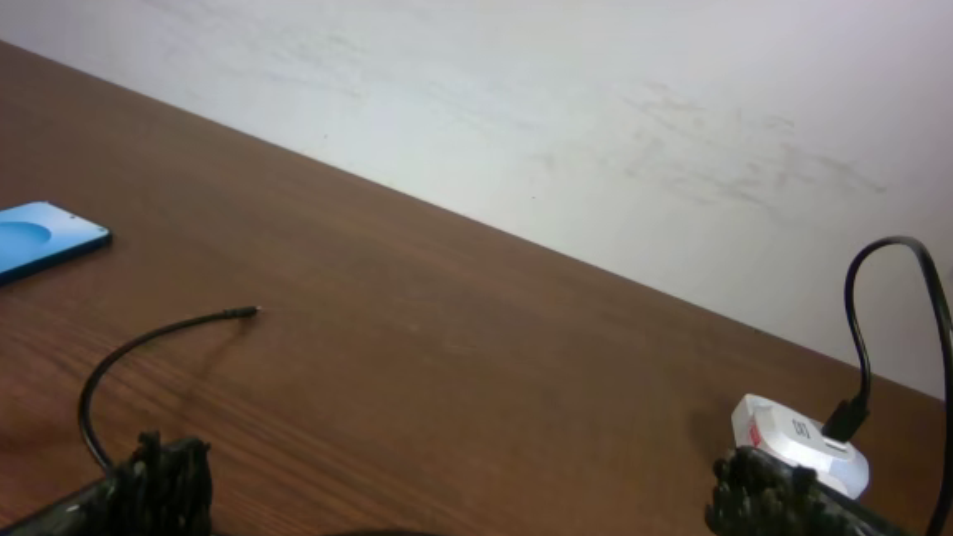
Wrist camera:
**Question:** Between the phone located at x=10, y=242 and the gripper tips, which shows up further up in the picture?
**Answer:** the phone located at x=10, y=242

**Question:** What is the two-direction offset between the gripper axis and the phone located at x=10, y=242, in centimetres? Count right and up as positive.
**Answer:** -32.3, -6.4

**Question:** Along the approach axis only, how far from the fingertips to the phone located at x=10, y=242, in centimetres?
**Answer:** 27.1

